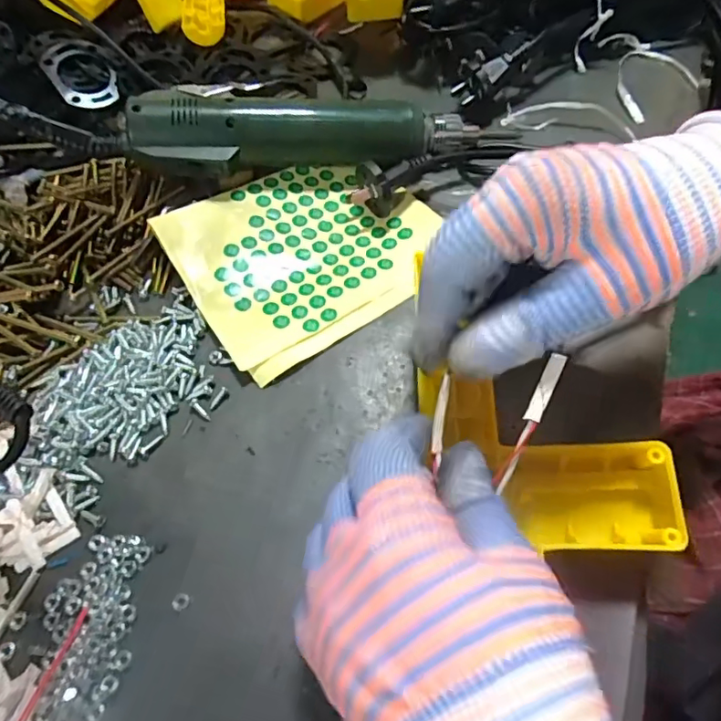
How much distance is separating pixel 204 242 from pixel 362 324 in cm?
11.2

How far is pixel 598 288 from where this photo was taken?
0.613ft

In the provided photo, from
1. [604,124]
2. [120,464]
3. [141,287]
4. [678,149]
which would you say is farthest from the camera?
[604,124]

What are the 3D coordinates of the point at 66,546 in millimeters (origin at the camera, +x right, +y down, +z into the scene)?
(-138, 87, 257)

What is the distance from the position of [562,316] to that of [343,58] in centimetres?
35.9

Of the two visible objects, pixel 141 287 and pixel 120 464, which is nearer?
pixel 120 464

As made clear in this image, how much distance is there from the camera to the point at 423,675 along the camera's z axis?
13.7 centimetres

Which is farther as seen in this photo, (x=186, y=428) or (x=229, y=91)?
(x=229, y=91)

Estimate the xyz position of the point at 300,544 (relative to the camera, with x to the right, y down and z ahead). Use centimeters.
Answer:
(-2.7, 8.4, 24.9)

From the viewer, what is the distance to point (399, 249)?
333 millimetres

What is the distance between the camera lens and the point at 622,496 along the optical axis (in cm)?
24.3

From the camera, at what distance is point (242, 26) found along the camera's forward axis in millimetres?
467

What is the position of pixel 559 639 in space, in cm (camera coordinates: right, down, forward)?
(5.2, 7.3, 14.3)

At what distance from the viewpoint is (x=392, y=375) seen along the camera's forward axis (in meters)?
0.29

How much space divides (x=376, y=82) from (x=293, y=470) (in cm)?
31.5

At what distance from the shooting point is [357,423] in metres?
0.28

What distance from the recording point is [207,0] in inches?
18.72

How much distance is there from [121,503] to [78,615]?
5.0 cm

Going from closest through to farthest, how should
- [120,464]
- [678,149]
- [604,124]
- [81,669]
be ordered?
[678,149] → [81,669] → [120,464] → [604,124]

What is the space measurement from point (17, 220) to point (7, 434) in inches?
5.90

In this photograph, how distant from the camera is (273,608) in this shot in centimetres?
23.9

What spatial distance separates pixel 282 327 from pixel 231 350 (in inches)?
1.22
